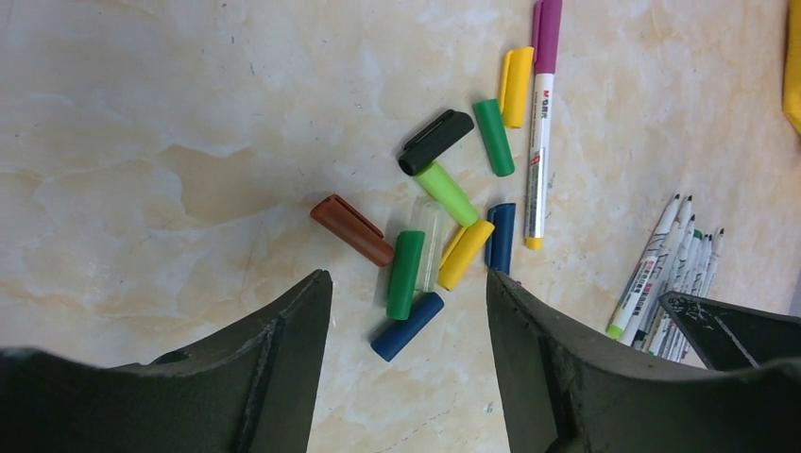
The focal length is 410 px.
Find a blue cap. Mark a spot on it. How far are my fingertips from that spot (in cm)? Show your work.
Where the fingertips would meet: pixel (407, 279), depth ≈ 14.9 cm
Blue cap: pixel (408, 326), depth ≈ 19.6 cm
Ahead = object depth - fingertip depth = 19.6 - 14.9 = 4.7 cm
Right of the fingertips ≈ 0.1 cm
Down from the fingertips ≈ 2.8 cm
Straight-line distance = √(ahead² + right² + down²) = √(4.7² + 0.1² + 2.8²) = 5.5 cm
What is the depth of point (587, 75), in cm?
25.7
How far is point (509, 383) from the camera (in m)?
0.11
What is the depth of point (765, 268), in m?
0.51
